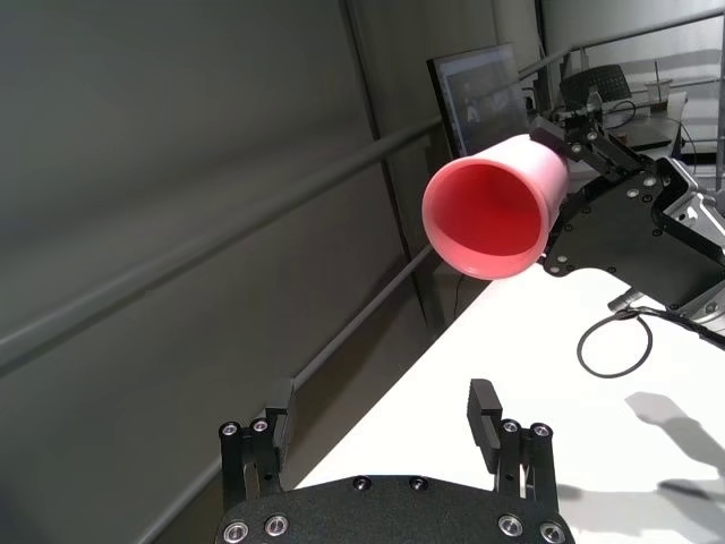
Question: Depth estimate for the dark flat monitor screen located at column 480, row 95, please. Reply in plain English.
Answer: The dark flat monitor screen located at column 480, row 95 sits 1.17 metres from the camera.

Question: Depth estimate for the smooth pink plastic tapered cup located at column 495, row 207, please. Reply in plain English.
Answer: The smooth pink plastic tapered cup located at column 495, row 207 sits 0.27 metres from the camera.

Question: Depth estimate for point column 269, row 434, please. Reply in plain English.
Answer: Point column 269, row 434 sits 0.15 metres from the camera.

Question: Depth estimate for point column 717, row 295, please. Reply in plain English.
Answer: Point column 717, row 295 sits 0.27 metres from the camera.

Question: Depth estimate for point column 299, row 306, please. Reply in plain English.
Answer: Point column 299, row 306 sits 1.18 metres from the camera.

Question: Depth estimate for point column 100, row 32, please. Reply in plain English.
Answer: Point column 100, row 32 sits 0.76 metres from the camera.

